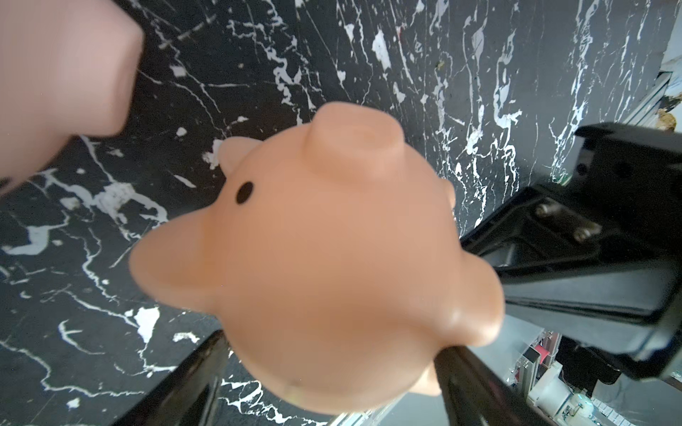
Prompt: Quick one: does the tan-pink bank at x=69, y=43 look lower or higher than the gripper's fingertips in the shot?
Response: higher

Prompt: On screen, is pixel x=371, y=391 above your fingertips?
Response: no

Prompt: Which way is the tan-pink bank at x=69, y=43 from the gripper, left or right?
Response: left

